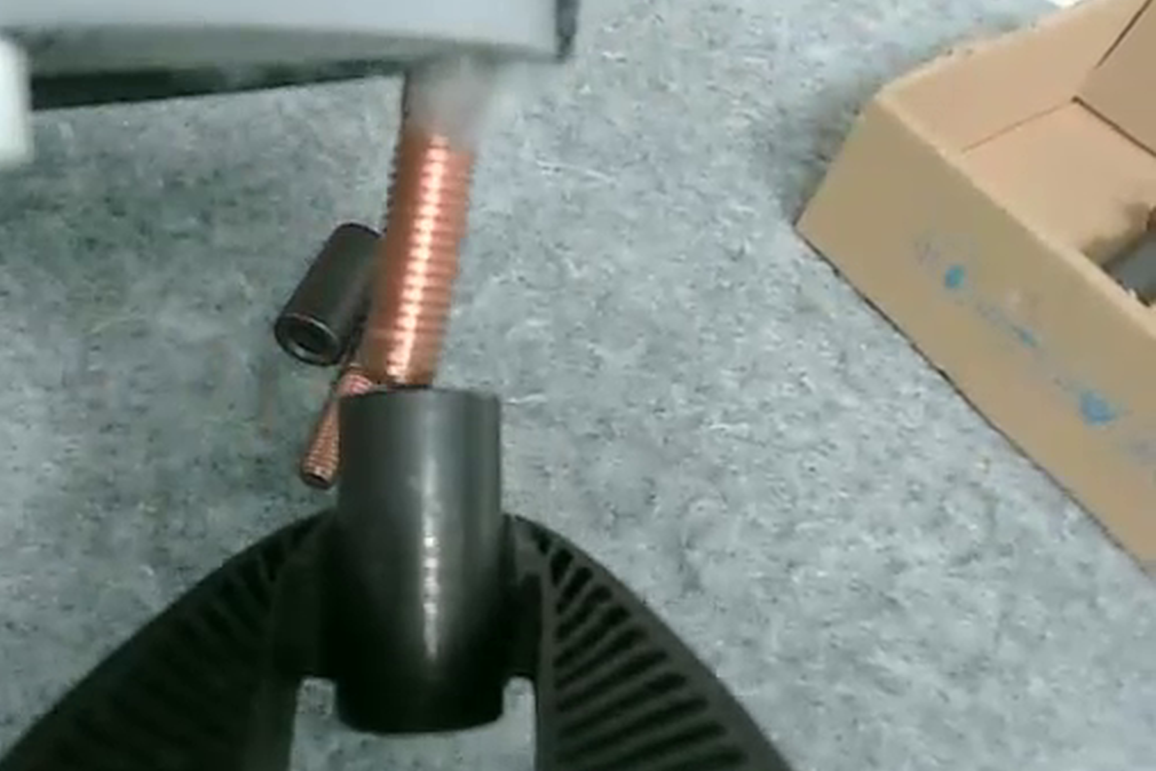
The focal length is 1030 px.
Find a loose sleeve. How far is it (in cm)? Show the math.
Pixel: (328, 293)
Opposite edges: (301, 363), (369, 228)
Size in the image = √((369 − 301)² + (363 − 228)²) = 151 px
Actual size ≈ 3.8 cm
Depth = focal length × actual size ÷ size in the image = 1030 × 3.8 ÷ 151 = 25.9 cm
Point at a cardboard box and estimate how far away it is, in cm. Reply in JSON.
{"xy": [1008, 326], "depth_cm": 25.3}
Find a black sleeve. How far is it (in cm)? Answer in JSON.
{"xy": [420, 557], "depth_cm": 10.9}
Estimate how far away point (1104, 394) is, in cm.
23.9
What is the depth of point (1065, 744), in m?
0.22
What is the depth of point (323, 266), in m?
0.25
